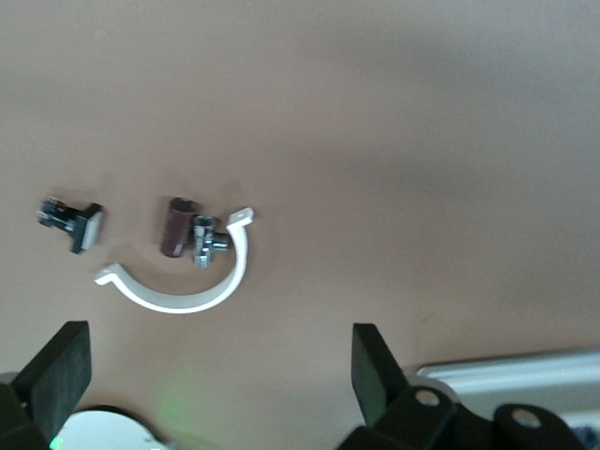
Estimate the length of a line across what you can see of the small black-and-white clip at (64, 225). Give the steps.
True size: about 6.6 cm
Edges: (38, 222), (99, 230)
Size in the image = sqrt((99 - 38)^2 + (230 - 222)^2) = 62 px
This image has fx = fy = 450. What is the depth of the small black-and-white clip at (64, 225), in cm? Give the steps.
Distance from the camera = focal length * true size / size in the image = 450 * 6.6 / 62 = 47.9 cm
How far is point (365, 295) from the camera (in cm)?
54.0
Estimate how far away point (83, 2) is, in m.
0.407
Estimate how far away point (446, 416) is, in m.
0.098
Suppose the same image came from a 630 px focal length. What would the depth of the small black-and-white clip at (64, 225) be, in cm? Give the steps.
Distance from the camera = focal length * true size / size in the image = 630 * 6.6 / 62 = 67.1 cm
